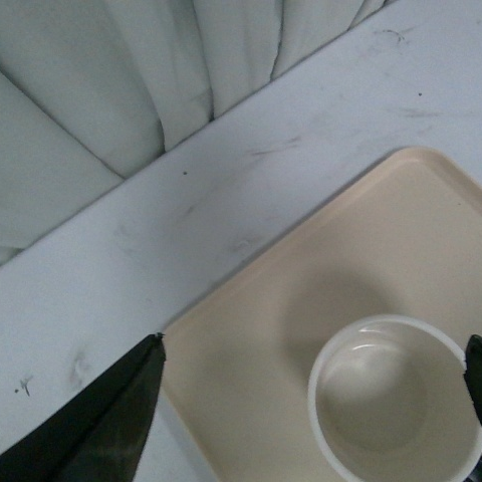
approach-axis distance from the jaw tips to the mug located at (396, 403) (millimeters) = 108
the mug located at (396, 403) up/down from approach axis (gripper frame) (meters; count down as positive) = 0.163
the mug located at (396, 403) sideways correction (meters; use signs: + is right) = 0.079
